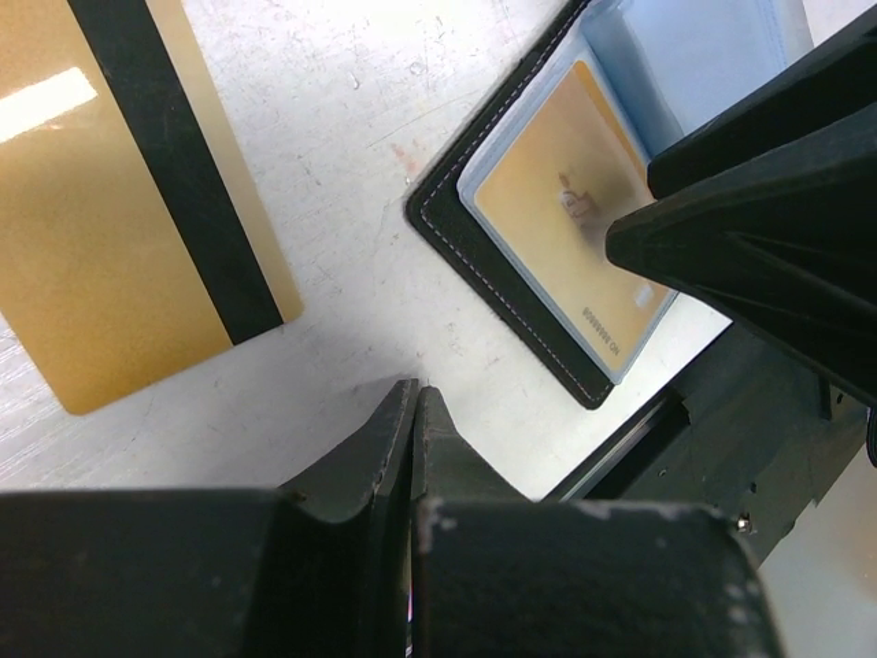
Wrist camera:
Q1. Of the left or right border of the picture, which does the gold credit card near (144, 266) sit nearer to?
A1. left

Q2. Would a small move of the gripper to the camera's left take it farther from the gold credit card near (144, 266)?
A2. no

